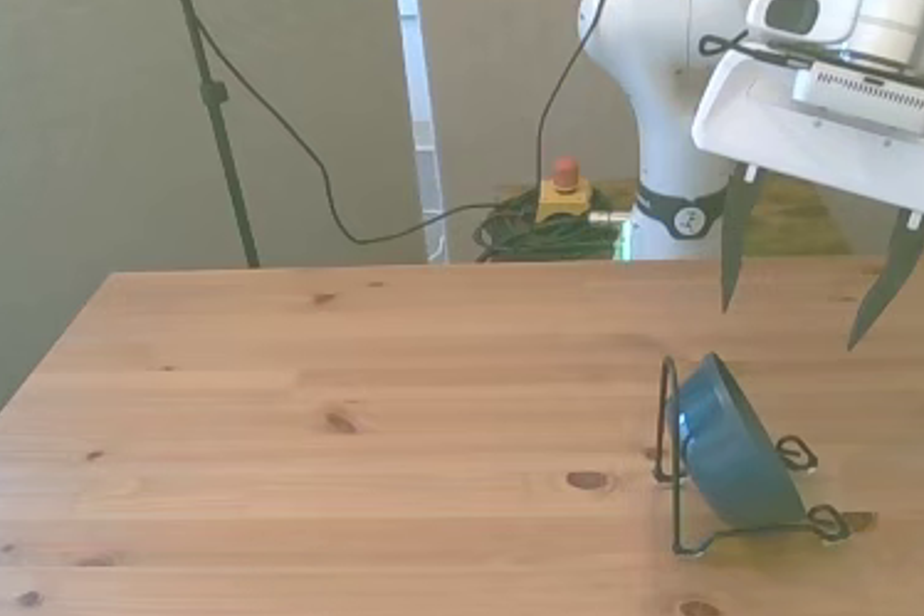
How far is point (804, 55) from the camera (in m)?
0.598
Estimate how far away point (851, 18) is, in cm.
57.7
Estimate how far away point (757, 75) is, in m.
0.620
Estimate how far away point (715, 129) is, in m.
0.629
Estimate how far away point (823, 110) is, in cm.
61.2
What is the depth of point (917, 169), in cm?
60.0
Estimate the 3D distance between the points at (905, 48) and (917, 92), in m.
0.035
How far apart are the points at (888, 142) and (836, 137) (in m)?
0.031
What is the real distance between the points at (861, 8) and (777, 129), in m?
0.086
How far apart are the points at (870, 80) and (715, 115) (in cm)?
9.7
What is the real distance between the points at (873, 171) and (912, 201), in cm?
3.1
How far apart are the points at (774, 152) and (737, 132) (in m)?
0.027
